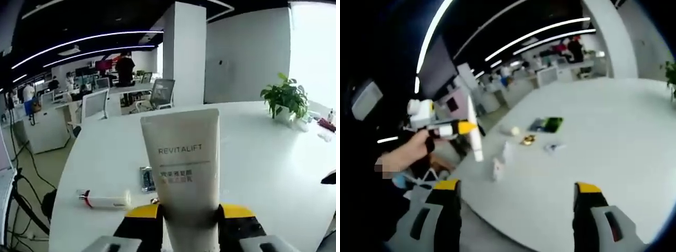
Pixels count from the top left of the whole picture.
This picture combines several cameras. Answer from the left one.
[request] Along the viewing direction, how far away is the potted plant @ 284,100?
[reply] 71.5 cm.
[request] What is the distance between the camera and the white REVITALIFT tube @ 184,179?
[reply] 9.6 cm.
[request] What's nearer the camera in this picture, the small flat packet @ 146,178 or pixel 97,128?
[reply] The small flat packet @ 146,178.
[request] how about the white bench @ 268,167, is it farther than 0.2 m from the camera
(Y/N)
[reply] Y.
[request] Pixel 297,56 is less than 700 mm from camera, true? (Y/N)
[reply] N.
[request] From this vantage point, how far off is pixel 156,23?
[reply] 401.0 cm.
